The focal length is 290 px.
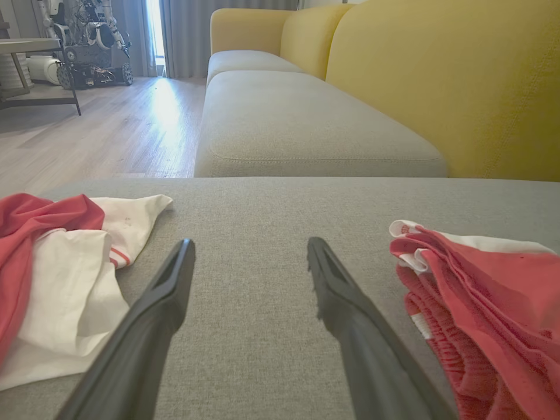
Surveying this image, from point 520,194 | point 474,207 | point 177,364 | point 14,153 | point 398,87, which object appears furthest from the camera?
point 14,153

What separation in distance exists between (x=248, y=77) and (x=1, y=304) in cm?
125.5

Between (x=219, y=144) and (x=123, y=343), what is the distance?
0.582 m

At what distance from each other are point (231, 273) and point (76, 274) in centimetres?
11.5

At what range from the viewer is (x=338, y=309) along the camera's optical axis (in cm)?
7.9

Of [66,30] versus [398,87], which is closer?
[398,87]

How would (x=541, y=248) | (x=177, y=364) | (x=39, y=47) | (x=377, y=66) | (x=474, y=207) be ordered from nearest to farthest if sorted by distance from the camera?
1. (x=177, y=364)
2. (x=541, y=248)
3. (x=474, y=207)
4. (x=377, y=66)
5. (x=39, y=47)

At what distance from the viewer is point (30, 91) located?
232.9cm

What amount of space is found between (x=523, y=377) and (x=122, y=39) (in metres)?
3.600

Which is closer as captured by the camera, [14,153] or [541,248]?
[541,248]

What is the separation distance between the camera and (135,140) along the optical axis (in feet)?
5.029

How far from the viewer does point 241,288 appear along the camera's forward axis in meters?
0.224

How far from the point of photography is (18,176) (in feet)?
3.547

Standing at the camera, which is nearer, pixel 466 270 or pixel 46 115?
pixel 466 270

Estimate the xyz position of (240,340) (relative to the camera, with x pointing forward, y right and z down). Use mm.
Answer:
(187, -26, 89)

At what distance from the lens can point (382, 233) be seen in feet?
0.992

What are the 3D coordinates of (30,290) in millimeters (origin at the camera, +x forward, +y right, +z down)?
(165, -164, 53)

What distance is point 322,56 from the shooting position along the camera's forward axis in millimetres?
1585

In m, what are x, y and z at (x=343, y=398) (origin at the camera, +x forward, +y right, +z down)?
(0.163, 0.037, 0.110)

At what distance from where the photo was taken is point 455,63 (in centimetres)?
71.2

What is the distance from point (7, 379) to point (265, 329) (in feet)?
0.534

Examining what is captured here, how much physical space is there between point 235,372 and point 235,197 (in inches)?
8.61

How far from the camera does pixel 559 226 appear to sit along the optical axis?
1.135 feet
